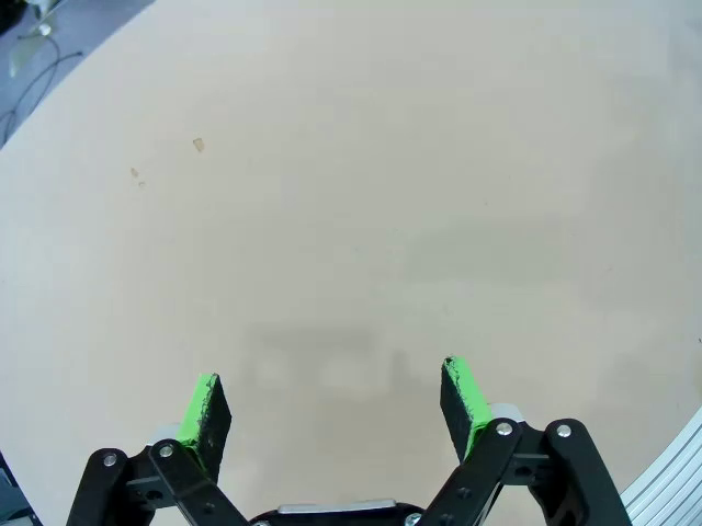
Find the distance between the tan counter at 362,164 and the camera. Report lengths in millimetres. ~257 millimetres.
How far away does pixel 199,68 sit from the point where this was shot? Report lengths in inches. ~11.0 inches.
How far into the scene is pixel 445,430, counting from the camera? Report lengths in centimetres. ~23.3 centimetres.
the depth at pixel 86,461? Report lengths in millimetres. ~251 millimetres.
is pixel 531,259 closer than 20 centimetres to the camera Nope.
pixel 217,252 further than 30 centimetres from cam Nope.
